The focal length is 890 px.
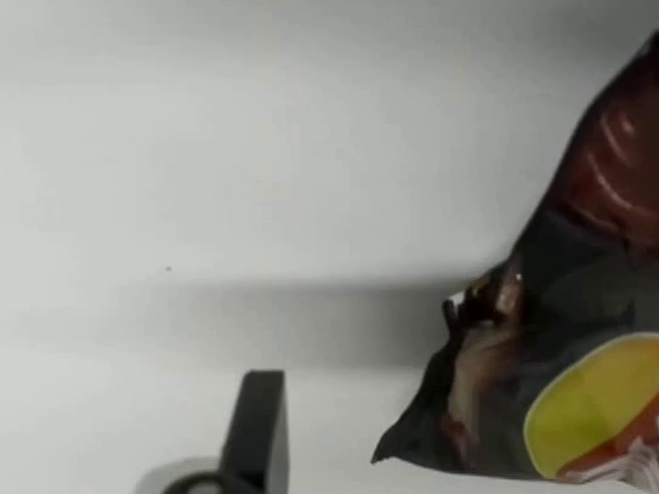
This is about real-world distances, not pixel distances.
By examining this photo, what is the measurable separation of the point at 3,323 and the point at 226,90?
0.325 feet

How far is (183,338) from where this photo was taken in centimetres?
23.3

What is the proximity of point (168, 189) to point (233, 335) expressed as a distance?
1.90 inches

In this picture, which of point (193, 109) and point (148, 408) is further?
point (148, 408)

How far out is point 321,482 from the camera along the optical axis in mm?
271

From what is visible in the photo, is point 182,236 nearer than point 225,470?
No

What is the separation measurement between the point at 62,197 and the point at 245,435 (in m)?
0.095

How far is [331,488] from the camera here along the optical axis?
27.4 cm

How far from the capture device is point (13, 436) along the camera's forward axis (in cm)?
27.0

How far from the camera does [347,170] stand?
19.1 cm

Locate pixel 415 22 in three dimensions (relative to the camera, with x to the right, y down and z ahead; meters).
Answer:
(0.016, -0.041, 0.167)

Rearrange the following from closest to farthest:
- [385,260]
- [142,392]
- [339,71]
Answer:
[339,71], [385,260], [142,392]

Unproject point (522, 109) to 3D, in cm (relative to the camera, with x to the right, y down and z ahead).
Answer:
(3.8, -2.7, 17.5)

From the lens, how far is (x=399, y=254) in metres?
0.205

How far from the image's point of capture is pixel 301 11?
6.61 inches

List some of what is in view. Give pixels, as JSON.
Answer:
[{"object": "black packet", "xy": [641, 249]}]

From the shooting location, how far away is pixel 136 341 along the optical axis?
23.6cm

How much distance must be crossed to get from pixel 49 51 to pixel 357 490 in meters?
0.162
